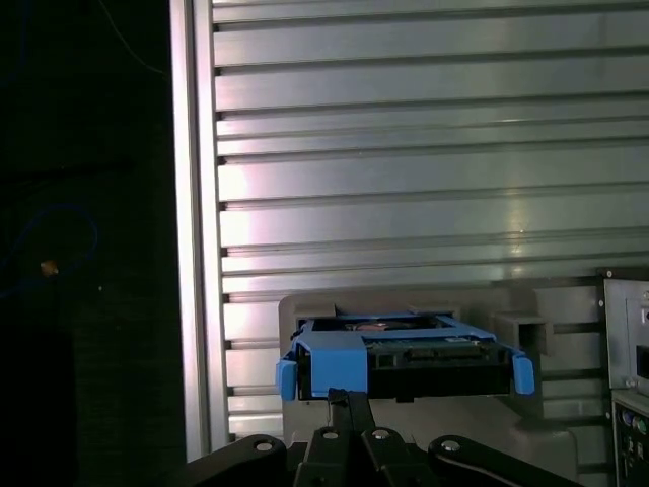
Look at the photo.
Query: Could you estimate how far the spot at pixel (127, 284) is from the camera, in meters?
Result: 1.178 meters
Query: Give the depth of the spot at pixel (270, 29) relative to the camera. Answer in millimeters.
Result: 353 millimeters
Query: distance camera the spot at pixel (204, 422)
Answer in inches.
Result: 13.6 inches
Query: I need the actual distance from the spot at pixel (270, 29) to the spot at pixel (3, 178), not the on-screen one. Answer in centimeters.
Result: 120.6 centimeters
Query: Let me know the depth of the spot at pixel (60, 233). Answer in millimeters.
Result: 1184 millimeters
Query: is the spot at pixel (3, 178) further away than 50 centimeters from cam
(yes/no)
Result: yes
